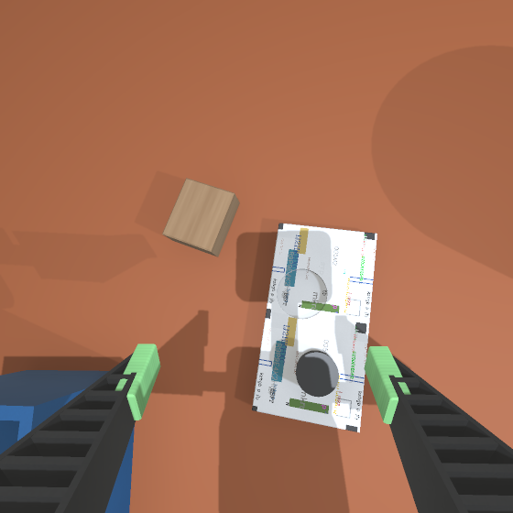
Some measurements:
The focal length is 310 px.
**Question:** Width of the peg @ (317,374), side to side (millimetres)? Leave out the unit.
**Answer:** 24

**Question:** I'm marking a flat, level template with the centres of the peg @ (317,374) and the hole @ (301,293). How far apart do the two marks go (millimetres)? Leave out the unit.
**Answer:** 47

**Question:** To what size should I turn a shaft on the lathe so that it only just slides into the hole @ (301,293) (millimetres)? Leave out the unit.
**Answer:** 32

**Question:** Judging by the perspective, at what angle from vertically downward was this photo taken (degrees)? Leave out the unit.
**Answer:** 13

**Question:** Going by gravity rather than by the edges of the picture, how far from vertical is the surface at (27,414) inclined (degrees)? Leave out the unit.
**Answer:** 89

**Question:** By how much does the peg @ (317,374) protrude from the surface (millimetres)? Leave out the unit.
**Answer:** 11

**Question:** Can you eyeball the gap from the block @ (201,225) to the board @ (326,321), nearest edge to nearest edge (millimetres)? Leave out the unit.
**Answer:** 33

